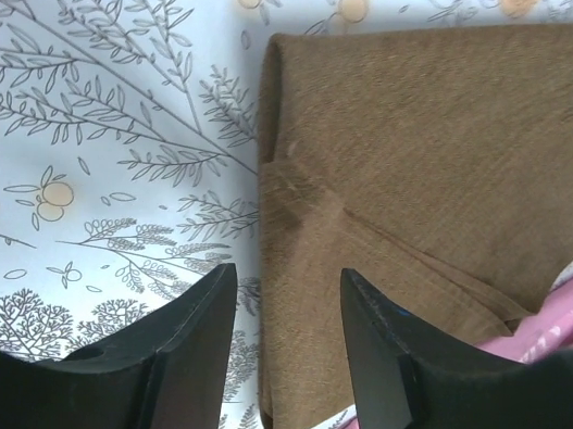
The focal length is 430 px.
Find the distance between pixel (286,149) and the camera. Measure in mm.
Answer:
Approximately 164 mm
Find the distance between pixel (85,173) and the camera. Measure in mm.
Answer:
Approximately 154 mm
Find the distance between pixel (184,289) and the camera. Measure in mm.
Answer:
Approximately 198 mm
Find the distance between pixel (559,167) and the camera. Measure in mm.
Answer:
Approximately 268 mm
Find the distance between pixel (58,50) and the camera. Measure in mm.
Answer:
Approximately 133 mm
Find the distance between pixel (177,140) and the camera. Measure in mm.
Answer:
Approximately 162 mm
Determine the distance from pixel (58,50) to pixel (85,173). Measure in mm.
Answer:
Approximately 42 mm
